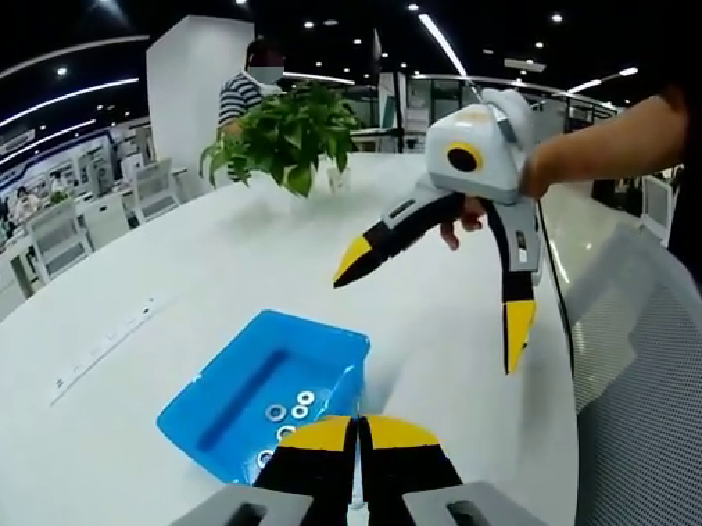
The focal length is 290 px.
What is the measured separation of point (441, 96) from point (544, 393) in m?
6.336

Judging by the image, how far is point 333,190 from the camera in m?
0.857

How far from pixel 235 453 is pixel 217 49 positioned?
361.7 centimetres

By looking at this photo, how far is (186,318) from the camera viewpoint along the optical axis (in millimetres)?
372

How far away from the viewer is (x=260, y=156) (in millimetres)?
603

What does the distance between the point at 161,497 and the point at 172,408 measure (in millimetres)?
88

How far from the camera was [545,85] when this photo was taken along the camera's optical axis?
13.173 ft

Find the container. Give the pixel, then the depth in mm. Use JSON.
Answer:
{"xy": [244, 393], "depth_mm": 253}

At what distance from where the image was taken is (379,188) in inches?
37.02

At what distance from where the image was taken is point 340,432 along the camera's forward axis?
9.3cm

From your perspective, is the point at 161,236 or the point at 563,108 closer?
the point at 161,236

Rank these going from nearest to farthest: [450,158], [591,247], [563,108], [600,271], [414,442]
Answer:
1. [414,442]
2. [450,158]
3. [600,271]
4. [591,247]
5. [563,108]

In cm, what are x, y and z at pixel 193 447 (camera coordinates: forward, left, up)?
(18.4, 13.5, -15.2)

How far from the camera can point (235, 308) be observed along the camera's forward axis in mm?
391

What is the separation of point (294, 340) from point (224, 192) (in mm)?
1026

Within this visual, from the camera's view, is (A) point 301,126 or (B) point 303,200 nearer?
(A) point 301,126

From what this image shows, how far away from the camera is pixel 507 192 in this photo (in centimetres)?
18.8

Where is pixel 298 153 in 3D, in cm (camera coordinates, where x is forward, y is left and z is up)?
(60.5, 11.4, 24.1)
